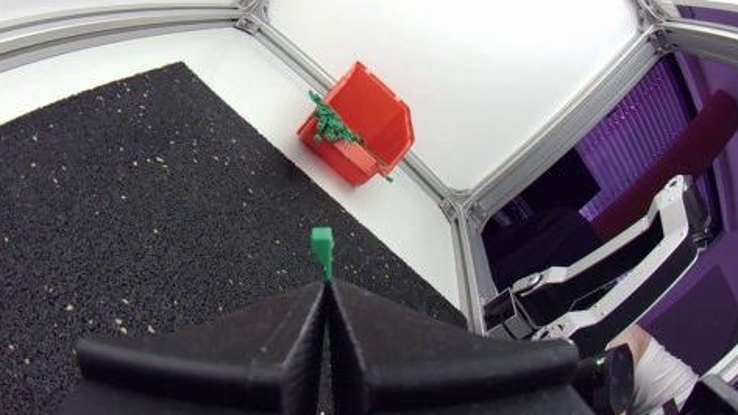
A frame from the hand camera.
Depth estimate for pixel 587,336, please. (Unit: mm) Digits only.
299
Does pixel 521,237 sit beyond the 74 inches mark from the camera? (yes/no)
no
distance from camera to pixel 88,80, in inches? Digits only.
10.7
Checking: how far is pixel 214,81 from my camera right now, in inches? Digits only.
18.2
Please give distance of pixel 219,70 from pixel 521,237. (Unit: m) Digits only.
0.994
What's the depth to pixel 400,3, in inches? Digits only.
26.6
